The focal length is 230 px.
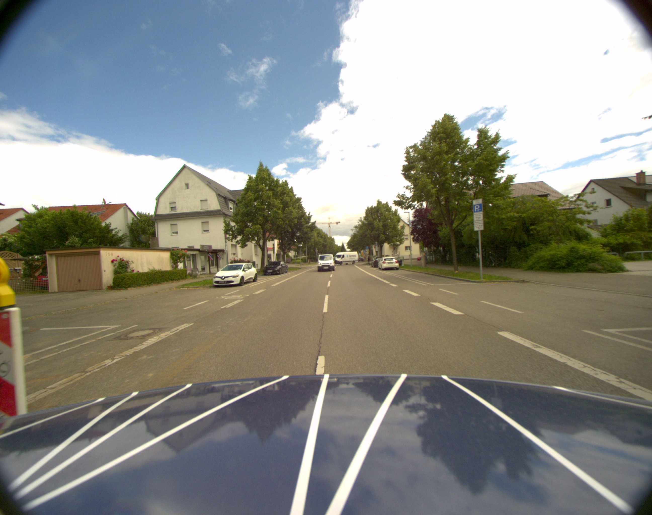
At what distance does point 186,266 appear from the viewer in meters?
22.7

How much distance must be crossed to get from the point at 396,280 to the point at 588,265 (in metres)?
9.03

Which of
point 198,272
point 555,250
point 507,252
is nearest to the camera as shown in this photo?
point 555,250

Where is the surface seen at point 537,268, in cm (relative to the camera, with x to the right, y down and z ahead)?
(1211, 51, 1321)

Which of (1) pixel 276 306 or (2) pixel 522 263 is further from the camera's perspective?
(2) pixel 522 263

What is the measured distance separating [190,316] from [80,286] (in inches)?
470

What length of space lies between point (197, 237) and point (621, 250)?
4032cm

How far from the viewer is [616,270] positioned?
1024cm

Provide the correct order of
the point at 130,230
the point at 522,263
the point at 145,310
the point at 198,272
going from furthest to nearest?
the point at 130,230, the point at 198,272, the point at 522,263, the point at 145,310

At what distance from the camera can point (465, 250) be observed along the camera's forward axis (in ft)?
69.2

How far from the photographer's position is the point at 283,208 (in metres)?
28.1

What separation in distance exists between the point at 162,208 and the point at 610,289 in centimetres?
3899

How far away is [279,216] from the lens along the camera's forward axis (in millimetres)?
24703

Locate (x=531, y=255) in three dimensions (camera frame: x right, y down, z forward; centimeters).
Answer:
(1352, -33, 1515)

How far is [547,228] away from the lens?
12857mm

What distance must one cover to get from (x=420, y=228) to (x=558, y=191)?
916 inches

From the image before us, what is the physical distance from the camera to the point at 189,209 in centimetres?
3026

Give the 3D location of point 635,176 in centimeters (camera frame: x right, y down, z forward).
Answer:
(4369, -1180, 3243)

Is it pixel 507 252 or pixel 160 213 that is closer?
pixel 507 252

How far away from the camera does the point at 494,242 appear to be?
18.8 m

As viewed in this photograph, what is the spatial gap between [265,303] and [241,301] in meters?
1.17

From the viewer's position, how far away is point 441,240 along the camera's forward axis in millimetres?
25248

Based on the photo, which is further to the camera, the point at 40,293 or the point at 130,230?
the point at 130,230
